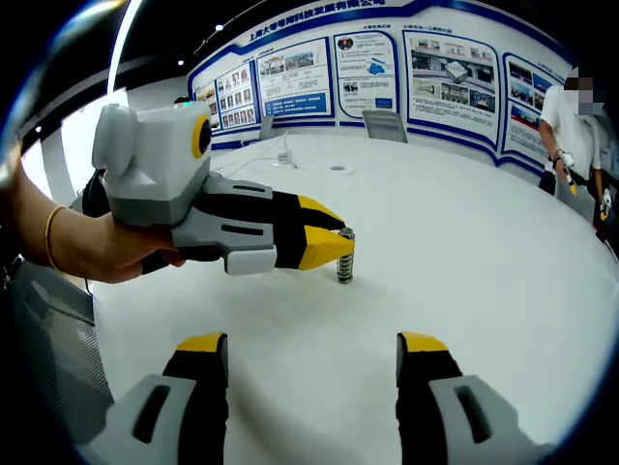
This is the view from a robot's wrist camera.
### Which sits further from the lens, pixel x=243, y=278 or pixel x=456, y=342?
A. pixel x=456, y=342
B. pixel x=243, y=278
B

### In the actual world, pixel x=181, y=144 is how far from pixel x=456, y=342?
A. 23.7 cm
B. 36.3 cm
A

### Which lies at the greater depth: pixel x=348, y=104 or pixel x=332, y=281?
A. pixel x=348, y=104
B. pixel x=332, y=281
A

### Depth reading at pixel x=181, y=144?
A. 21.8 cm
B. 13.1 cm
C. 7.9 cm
C

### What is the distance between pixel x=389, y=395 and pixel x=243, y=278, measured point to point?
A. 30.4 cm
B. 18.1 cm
B

